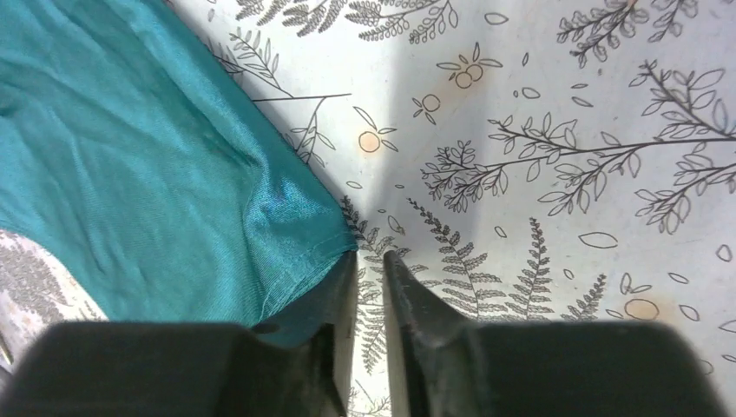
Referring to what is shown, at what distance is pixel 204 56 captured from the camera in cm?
15.6

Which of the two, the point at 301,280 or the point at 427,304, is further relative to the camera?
the point at 301,280

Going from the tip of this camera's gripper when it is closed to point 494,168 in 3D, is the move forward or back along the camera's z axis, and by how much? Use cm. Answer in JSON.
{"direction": "back", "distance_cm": 2.6}

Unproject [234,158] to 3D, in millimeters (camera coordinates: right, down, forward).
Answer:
(-62, -24, 169)

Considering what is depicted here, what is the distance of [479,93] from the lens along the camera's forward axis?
0.384 feet

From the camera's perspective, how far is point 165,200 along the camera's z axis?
0.672 feet

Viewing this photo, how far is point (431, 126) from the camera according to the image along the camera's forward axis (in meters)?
0.128

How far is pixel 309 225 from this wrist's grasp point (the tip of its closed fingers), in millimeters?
30

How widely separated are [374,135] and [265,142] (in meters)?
0.047

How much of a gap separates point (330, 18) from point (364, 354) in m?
0.147

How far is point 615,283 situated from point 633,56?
6.8 centimetres

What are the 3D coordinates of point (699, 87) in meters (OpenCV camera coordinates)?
(0.083, -0.032, 0.094)

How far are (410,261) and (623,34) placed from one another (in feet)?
0.326

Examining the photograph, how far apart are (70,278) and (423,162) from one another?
12.81 inches

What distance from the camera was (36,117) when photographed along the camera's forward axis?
9.27 inches

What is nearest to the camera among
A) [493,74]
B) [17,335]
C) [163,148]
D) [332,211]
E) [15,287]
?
[493,74]

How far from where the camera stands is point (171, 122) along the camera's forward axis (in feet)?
0.587

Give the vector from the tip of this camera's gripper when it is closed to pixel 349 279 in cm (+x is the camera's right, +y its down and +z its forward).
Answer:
(-0.6, 0.2, -3.3)

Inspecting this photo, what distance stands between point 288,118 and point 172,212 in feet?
0.330

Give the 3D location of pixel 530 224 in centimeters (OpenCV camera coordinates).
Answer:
(5.3, 0.4, 12.4)

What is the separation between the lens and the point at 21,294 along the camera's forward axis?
37.3cm

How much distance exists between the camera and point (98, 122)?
0.207 metres

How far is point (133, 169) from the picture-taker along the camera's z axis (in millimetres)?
208

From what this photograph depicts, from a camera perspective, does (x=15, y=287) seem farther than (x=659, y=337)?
Yes

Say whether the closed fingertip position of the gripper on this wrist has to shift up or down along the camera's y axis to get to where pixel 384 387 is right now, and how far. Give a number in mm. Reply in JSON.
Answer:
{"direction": "down", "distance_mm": 67}

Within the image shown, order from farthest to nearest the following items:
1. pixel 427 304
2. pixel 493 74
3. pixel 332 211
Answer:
pixel 332 211, pixel 493 74, pixel 427 304

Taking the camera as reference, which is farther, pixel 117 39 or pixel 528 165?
pixel 117 39
